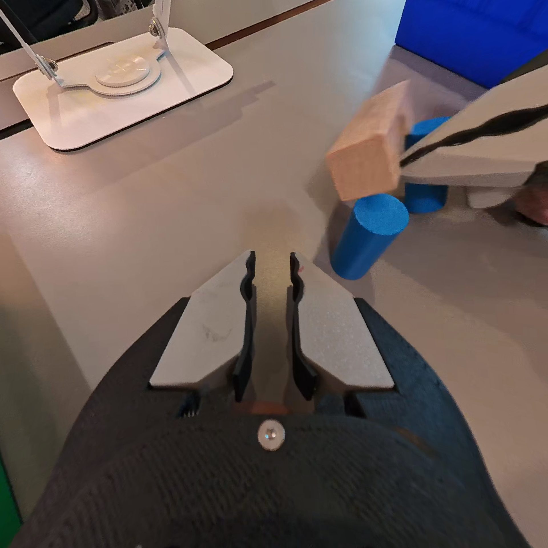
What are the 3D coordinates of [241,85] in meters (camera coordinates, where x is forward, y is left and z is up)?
(0.279, 0.040, 0.229)

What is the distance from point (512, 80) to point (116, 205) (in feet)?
0.932

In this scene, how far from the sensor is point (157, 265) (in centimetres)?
18.1

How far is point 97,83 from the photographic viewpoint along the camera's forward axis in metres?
0.266

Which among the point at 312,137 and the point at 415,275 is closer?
the point at 415,275

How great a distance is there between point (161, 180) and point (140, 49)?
22.9cm

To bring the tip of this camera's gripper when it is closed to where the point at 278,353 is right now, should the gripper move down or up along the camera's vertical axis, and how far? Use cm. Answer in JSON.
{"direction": "down", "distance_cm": 6.8}

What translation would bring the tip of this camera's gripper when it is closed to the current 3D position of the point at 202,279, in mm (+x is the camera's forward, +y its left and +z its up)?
(24, 54, -18)

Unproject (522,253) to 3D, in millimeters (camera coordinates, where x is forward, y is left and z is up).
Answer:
(184, -199, 16)

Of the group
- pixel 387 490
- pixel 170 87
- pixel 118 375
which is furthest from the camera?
pixel 170 87

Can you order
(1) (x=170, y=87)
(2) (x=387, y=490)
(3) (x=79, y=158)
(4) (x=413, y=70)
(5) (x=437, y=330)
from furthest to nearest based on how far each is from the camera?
(4) (x=413, y=70) > (1) (x=170, y=87) > (3) (x=79, y=158) > (5) (x=437, y=330) > (2) (x=387, y=490)

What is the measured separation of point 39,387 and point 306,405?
17.0 cm

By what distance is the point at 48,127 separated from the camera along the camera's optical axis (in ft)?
0.793

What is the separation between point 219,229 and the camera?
0.195 m

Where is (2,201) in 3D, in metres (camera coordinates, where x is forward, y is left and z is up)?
(0.207, 0.244, 0.065)

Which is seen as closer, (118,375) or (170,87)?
(118,375)

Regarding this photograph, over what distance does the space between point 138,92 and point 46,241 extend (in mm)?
201

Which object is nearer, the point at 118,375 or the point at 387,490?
the point at 387,490

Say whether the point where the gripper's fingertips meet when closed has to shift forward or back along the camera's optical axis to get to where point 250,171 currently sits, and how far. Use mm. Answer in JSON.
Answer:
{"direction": "forward", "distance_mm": 69}

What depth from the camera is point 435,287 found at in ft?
0.569

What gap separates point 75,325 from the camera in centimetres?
16.2

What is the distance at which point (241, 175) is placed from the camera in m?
0.220

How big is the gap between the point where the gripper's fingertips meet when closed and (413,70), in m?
0.331

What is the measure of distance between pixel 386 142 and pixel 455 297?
13.0 centimetres

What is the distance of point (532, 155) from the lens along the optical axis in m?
0.110

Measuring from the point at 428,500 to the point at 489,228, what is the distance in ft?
0.759

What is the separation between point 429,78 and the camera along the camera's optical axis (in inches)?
11.17
